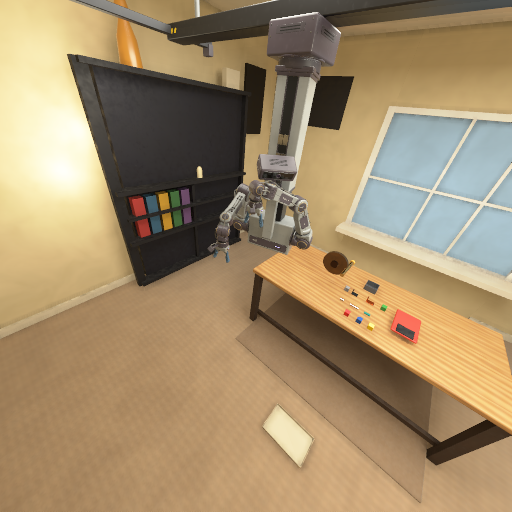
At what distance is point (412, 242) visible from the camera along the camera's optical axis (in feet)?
9.703

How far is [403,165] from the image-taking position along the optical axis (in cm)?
269.7

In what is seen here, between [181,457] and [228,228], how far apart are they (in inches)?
66.61

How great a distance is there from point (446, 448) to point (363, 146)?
10.635 ft

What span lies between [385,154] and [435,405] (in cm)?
290.3

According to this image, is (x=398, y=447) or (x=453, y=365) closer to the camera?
(x=453, y=365)

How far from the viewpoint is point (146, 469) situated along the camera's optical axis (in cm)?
141.7

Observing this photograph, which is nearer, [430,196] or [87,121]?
[87,121]

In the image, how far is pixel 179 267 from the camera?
3.109 metres

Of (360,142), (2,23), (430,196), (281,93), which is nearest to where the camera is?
(281,93)

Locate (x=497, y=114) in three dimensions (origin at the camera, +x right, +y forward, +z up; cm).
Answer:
(239.8, 204.2, 140.5)

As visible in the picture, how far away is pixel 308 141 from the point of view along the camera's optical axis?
3.340 m

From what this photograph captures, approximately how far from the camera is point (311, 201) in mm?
3701

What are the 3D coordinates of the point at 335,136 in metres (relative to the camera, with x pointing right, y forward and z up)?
(1.184, 3.062, 1.780)

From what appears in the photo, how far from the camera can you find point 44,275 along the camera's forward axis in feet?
6.955

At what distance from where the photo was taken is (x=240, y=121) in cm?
296.0

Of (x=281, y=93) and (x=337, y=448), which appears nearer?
(x=281, y=93)

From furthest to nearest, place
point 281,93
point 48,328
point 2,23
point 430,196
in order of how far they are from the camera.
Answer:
1. point 430,196
2. point 48,328
3. point 2,23
4. point 281,93

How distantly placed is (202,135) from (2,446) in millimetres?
3284

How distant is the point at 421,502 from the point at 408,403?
65.4cm

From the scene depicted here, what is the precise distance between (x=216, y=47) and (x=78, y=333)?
3566mm

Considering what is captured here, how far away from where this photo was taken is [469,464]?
161.1 cm

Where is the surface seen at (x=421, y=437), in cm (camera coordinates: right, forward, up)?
(137.5, 170.9, -150.8)
